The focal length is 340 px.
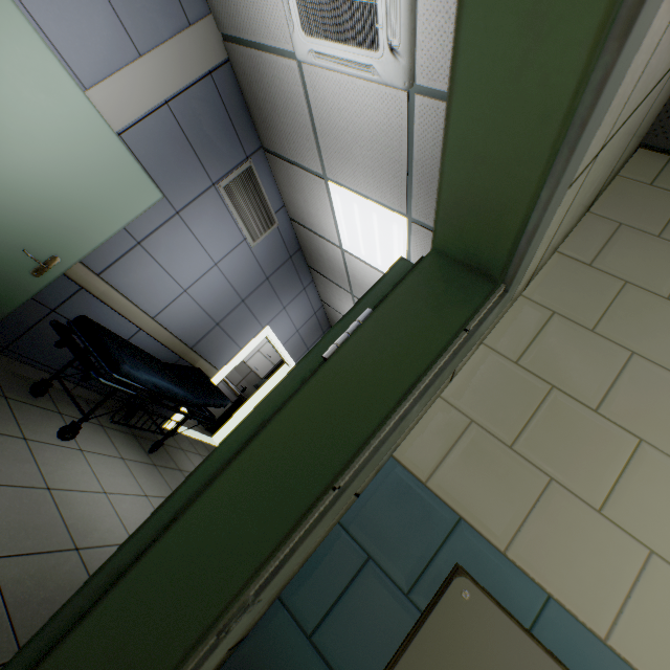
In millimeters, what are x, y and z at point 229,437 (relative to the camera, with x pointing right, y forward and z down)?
(-272, 866, 264)

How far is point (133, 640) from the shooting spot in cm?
63

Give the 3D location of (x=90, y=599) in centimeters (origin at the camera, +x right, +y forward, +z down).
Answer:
(-55, 75, 59)

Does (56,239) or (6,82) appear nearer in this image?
(6,82)

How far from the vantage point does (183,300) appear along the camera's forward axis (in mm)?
4086

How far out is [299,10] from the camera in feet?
6.75

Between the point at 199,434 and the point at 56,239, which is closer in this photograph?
the point at 56,239

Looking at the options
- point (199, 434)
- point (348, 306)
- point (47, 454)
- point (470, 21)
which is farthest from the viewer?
point (199, 434)

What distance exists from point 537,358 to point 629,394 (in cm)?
26

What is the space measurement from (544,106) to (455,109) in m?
0.15

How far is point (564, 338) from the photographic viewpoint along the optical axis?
1128mm

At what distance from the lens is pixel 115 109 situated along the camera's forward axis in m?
2.60

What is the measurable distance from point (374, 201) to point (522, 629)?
294 cm

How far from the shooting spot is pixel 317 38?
211 cm

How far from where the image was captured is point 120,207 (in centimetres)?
283

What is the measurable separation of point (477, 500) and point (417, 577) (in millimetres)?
264

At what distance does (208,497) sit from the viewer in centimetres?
72

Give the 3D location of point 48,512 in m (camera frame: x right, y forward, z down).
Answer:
(-1.81, 2.12, 1.12)

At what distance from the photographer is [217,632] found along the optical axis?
0.64m

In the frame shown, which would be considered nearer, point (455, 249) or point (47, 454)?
point (455, 249)

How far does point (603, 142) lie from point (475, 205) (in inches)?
14.4

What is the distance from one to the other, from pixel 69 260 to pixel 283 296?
3027mm

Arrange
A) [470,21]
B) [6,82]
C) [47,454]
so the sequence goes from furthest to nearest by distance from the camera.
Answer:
[47,454] > [6,82] > [470,21]
